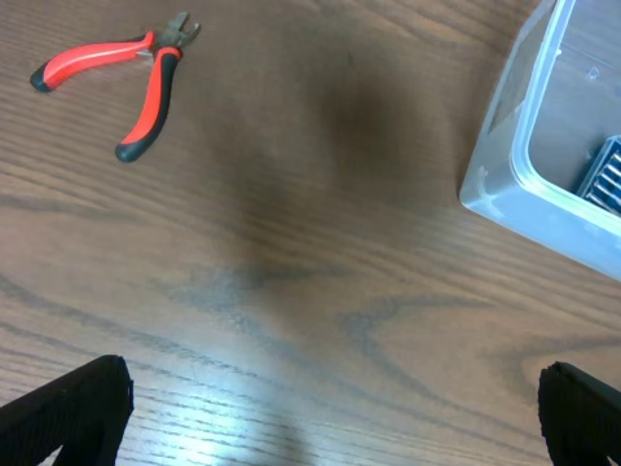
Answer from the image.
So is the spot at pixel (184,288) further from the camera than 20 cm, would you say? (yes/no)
yes

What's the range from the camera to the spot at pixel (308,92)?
29.6 cm

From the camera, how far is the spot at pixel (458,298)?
28.2 cm

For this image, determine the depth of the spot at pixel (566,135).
30.6 cm

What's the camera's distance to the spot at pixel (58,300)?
26.4 cm

